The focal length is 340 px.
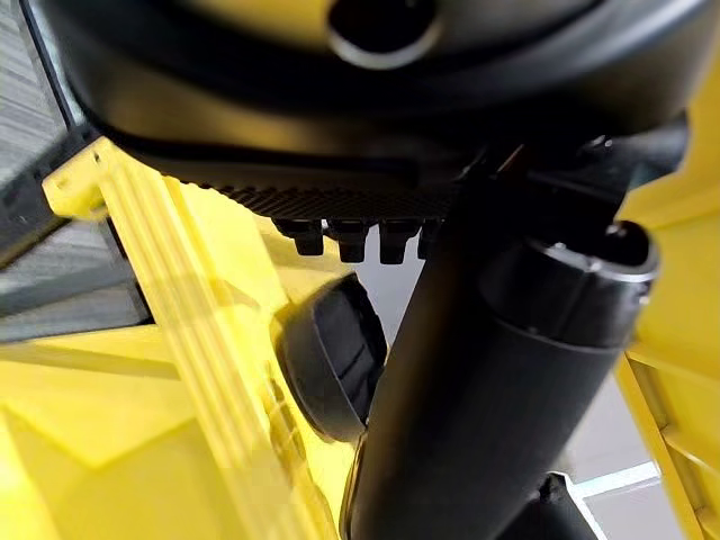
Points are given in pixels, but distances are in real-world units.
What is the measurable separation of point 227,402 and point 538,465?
7.41 inches

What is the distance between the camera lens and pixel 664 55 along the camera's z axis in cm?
4.1

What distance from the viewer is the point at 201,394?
0.678ft

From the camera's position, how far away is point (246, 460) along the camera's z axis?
204 millimetres

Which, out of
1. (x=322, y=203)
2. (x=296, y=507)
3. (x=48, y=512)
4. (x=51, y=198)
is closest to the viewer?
(x=322, y=203)

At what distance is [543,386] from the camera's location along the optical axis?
0.054m

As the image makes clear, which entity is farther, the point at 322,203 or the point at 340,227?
the point at 340,227

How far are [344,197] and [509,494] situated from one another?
0.222 ft

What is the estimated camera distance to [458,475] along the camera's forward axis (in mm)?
66

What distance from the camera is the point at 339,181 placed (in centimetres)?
6.3

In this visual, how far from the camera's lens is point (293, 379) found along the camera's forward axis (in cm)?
24.7

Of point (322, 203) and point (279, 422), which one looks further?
point (279, 422)

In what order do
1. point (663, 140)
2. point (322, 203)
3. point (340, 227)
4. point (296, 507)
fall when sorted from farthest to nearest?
point (296, 507) → point (340, 227) → point (322, 203) → point (663, 140)

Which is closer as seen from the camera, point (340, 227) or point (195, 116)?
point (195, 116)

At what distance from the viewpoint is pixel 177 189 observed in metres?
0.220

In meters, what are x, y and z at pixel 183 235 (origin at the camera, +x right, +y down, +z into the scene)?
(-0.120, -0.029, 0.212)

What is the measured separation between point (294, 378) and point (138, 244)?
5.24 inches

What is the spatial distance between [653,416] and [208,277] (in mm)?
690

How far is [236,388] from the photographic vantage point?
20.3cm

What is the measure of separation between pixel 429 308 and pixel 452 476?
34mm

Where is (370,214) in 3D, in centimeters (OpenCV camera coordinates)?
(-0.1, -1.5, 7.7)

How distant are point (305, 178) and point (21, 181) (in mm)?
332

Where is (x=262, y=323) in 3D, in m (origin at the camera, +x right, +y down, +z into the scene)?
(-0.084, 0.030, 0.250)
